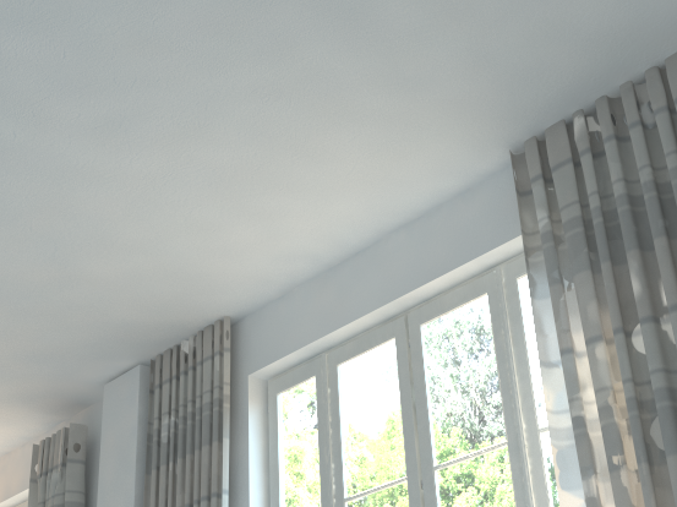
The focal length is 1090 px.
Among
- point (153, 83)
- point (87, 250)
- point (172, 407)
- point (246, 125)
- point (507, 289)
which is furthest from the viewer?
point (172, 407)

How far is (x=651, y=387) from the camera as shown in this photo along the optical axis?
345cm

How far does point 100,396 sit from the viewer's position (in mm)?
6274

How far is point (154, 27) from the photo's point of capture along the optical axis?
11.1 ft

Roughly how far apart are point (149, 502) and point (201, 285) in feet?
3.97

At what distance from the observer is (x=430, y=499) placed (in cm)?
424

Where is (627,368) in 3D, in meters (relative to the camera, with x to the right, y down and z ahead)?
(0.91, 0.36, 3.47)

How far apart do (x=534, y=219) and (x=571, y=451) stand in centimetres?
88

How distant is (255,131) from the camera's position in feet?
13.0

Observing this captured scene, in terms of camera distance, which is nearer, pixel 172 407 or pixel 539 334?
pixel 539 334

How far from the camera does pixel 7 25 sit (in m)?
3.35

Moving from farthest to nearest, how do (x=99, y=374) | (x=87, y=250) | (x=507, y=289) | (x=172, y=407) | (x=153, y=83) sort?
(x=99, y=374) → (x=172, y=407) → (x=87, y=250) → (x=507, y=289) → (x=153, y=83)

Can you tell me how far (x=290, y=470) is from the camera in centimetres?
496

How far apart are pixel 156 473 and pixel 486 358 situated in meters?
2.06

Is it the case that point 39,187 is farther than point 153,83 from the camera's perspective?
Yes

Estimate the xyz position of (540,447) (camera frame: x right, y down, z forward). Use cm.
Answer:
(72, 69, 390)

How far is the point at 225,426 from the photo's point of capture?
512 centimetres

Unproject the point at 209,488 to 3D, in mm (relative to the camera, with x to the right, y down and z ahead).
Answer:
(-597, 1087, 5093)

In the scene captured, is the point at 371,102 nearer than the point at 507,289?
Yes

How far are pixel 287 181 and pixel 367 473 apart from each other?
1270 millimetres

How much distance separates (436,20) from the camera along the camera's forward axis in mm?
3437

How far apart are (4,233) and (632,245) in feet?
8.34

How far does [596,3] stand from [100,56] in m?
1.60
